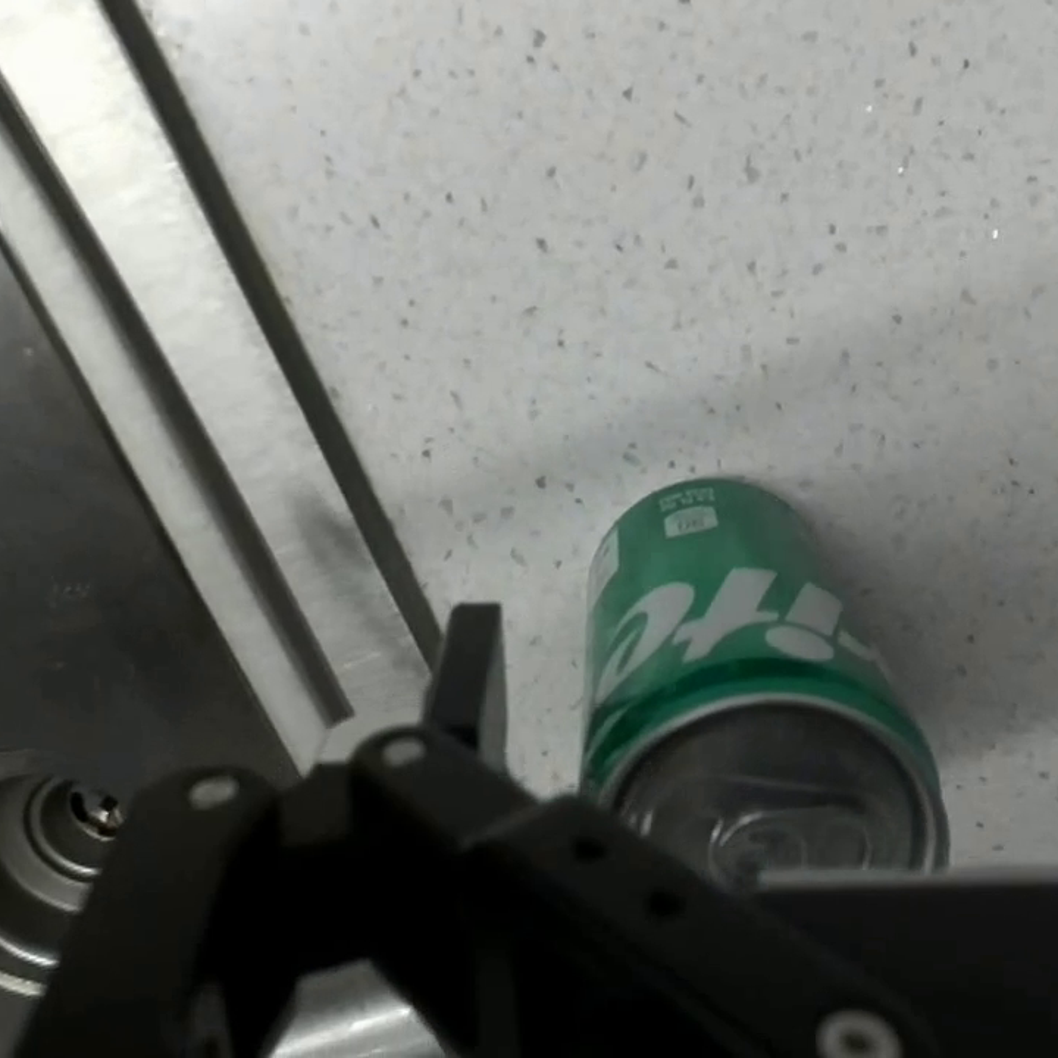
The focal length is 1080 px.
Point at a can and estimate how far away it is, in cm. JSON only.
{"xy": [760, 758], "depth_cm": 15.5}
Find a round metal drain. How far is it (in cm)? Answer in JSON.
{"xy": [9, 832], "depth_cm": 46.0}
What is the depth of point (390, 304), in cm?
24.1
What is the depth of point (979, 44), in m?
0.23
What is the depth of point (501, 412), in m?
0.25
